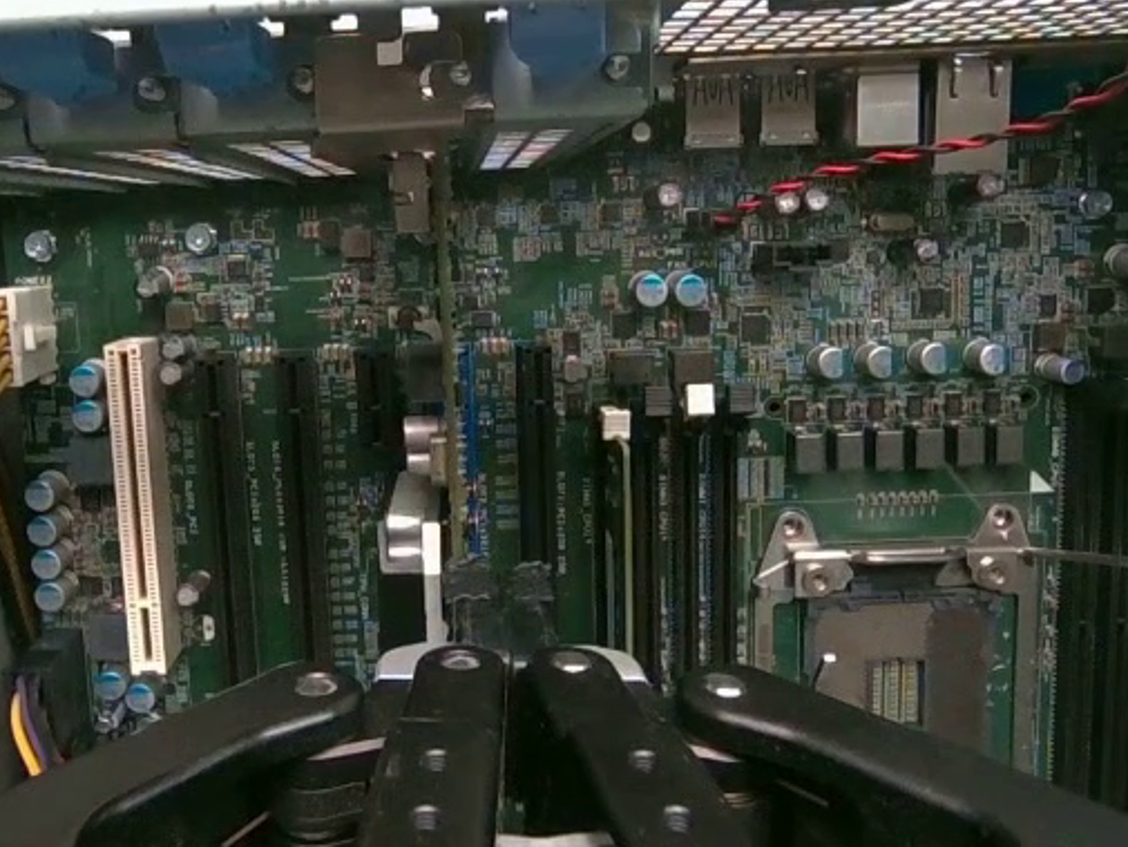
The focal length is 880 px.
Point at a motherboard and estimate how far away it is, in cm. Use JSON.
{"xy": [517, 410], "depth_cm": 22.7}
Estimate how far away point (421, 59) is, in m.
0.11
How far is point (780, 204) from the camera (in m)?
0.21
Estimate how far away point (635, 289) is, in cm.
22.2
